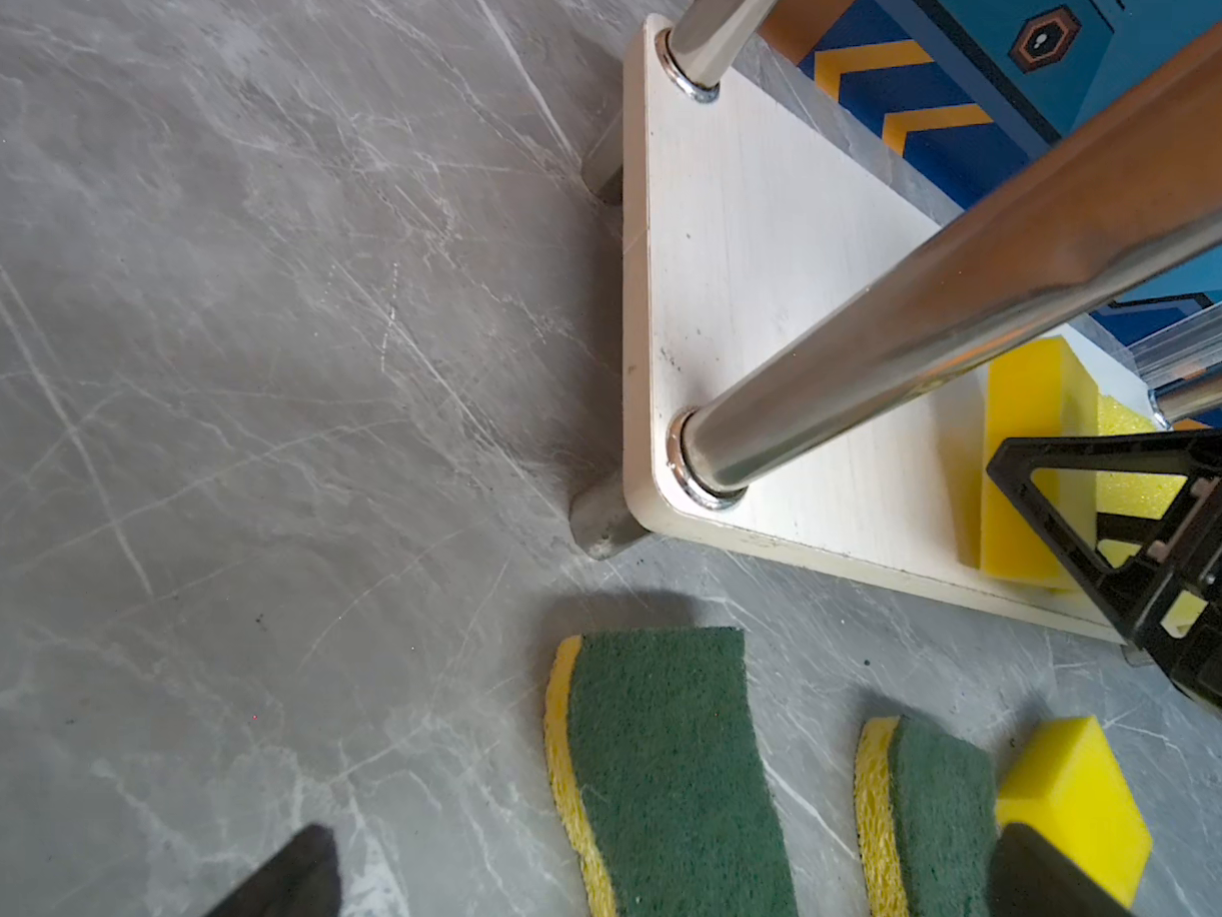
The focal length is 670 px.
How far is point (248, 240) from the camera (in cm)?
20.6
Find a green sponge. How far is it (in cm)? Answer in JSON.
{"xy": [655, 766], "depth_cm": 20.4}
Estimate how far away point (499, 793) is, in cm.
19.9
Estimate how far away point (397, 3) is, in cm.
27.3
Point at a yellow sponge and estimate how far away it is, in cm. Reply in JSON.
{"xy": [1062, 791], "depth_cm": 32.5}
